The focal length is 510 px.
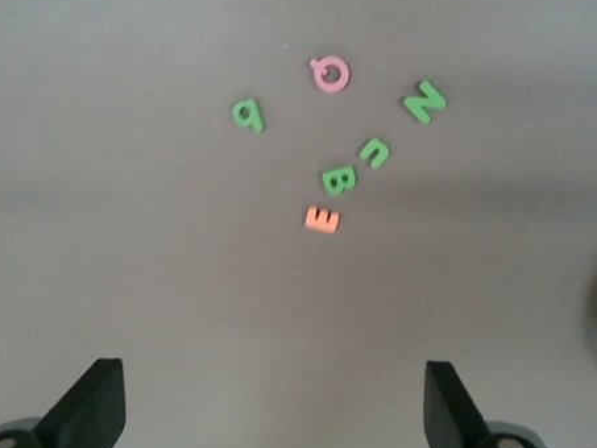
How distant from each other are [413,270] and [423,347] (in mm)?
95

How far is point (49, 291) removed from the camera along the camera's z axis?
580 mm

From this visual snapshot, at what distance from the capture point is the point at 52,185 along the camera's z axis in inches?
21.06

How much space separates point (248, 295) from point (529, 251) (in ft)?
0.992

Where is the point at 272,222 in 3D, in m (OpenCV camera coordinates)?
(-0.027, -0.003, 0.535)

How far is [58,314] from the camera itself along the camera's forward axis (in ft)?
1.934

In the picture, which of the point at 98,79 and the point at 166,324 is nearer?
the point at 98,79

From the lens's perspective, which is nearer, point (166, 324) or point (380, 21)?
point (380, 21)

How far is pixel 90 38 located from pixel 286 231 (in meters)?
0.269

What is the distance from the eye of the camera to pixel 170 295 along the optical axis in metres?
0.572

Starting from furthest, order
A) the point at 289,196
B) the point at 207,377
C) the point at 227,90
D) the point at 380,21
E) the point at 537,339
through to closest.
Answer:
the point at 207,377
the point at 537,339
the point at 289,196
the point at 227,90
the point at 380,21

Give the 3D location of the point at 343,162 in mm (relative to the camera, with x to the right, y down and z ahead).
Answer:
(45, -62, 509)

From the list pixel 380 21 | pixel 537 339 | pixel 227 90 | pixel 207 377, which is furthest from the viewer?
pixel 207 377

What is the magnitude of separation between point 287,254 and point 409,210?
13.5cm

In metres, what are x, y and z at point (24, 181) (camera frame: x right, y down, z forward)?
(-0.287, -0.045, 0.535)

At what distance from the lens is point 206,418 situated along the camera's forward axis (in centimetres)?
62.8

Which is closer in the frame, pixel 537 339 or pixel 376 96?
pixel 376 96

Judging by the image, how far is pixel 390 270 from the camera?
1.795 feet

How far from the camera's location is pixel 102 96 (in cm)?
50.0

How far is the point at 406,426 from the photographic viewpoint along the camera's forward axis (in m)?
0.616

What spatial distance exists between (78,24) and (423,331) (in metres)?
0.475

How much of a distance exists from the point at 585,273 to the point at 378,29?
33.5cm

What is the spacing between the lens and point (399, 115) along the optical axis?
0.489m
